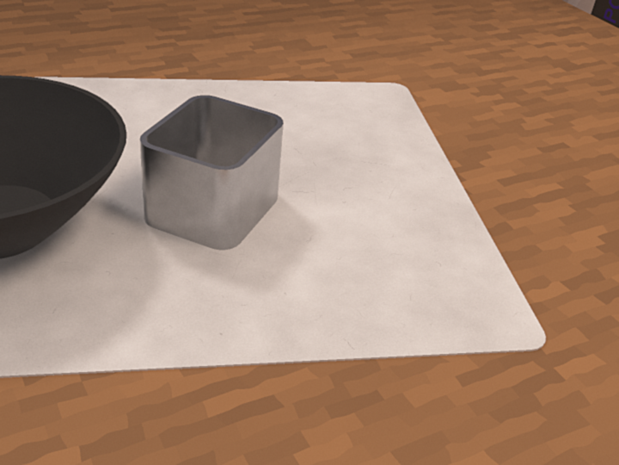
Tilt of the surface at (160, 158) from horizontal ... 90°
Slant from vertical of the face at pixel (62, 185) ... 43°
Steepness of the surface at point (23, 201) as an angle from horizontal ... 0°
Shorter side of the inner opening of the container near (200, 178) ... 5.5 cm
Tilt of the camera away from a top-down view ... 53°
